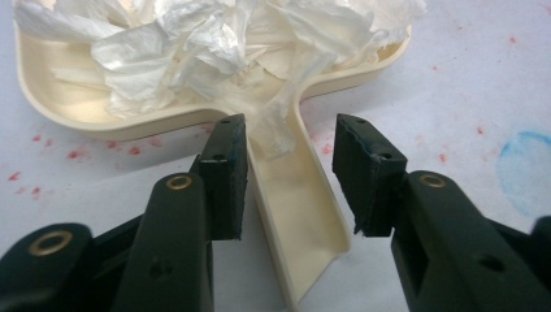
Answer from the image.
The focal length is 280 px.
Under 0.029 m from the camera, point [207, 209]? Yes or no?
no
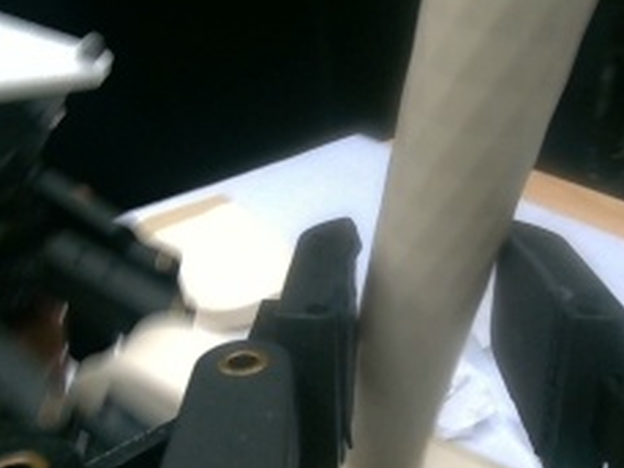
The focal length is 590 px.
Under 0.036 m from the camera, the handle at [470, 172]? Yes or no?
no
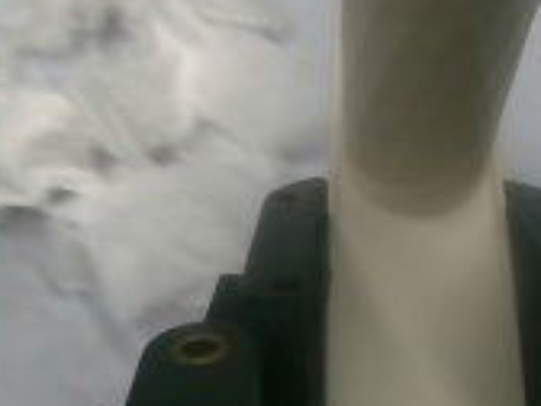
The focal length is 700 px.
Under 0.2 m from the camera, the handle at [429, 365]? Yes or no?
yes
